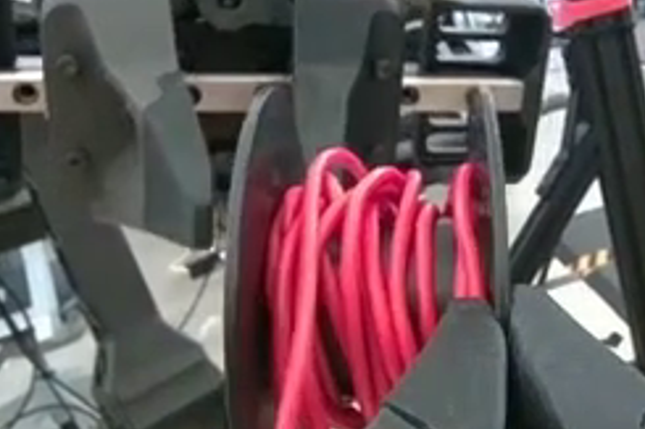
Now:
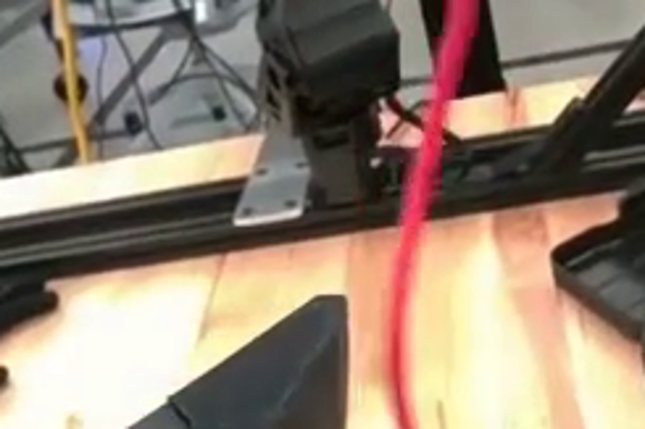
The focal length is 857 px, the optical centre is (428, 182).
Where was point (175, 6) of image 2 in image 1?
[13, 327]
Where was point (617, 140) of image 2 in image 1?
out of view
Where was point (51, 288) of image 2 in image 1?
out of view
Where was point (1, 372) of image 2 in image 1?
out of view
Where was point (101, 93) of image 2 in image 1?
out of view
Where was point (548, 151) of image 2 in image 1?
out of view
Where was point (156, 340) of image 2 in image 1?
out of view
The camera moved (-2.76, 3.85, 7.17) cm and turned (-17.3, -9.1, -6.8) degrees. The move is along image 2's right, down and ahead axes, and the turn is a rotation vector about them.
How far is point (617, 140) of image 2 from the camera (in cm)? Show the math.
Same point in image 1: out of view, so can't triangulate
Estimated depth ≈ 61.3 cm
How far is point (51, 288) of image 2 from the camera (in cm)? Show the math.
Same point in image 1: out of view, so can't triangulate
Estimated depth ≈ 62.6 cm
